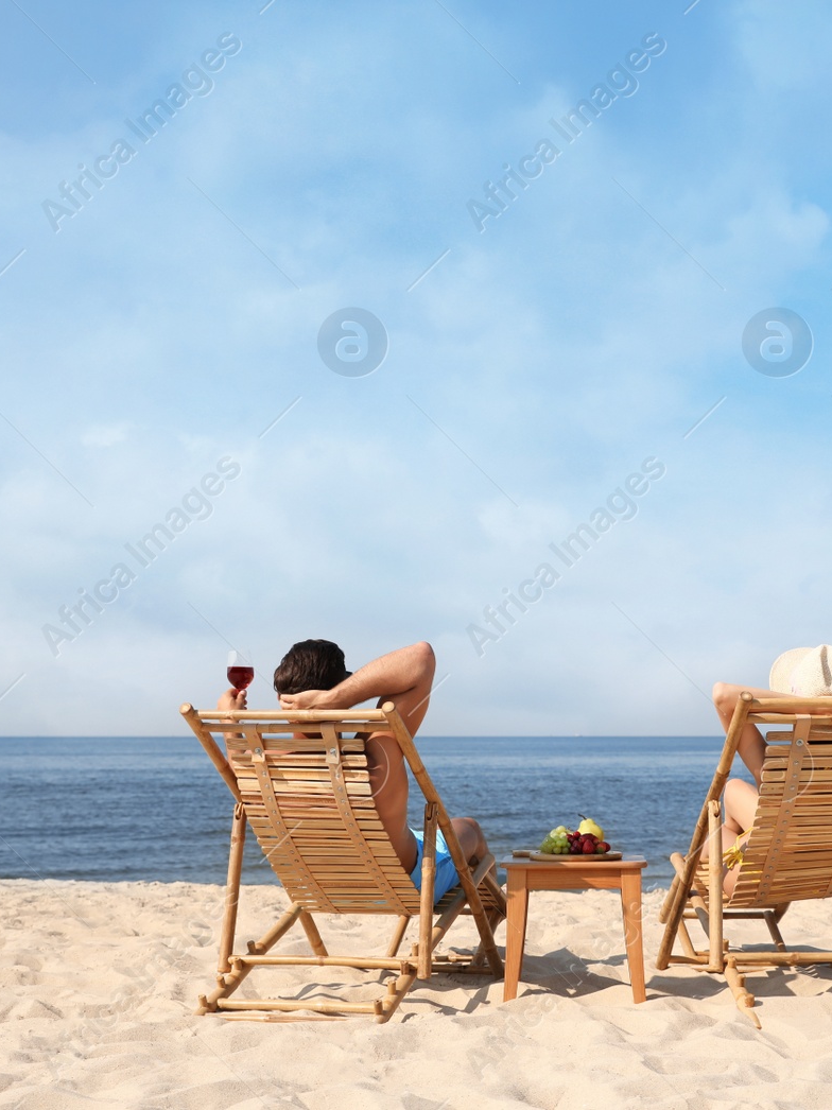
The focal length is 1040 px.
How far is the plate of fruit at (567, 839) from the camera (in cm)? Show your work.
Edge pixels: (527, 856), (621, 853)
True size ≈ 39.3 cm
Apparent size = √((621 - 527)² + (856 - 853)²) = 94 px
Distance from the camera = focal length × true size / apparent size = 1040 × 39.3 / 94 = 434.8 cm
